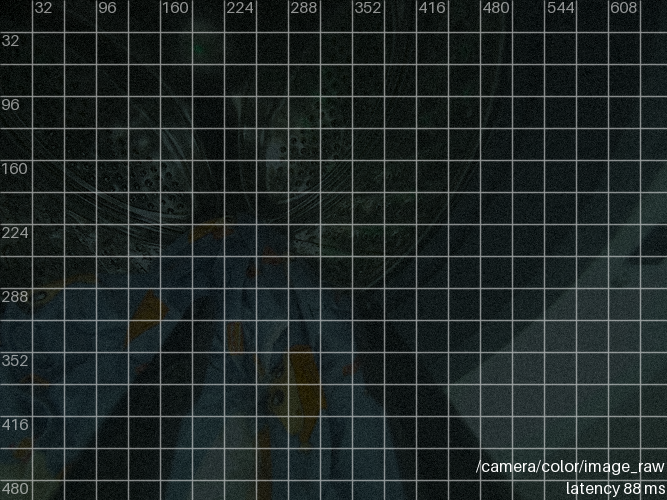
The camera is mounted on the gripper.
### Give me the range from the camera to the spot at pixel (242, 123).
It's roughly 37.5 cm from the lens.

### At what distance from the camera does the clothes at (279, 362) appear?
That's 16.1 cm.

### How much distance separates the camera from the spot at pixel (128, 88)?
It's about 32.2 cm away.

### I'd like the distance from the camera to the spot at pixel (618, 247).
Somewhere near 15.8 cm.

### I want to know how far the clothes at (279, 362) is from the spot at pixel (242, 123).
Roughly 30.3 cm in a straight line.

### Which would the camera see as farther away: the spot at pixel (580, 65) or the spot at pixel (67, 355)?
The spot at pixel (67, 355), it's more distant.

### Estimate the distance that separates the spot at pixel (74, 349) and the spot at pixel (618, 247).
It's about 25.0 cm.

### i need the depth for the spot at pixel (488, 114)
Around 15.7 cm.

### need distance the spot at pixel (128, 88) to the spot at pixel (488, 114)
About 34.4 cm apart.

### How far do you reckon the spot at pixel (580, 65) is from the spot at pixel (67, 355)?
I'd say 23.0 cm.

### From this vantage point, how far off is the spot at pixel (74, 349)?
Close to 14.4 cm.

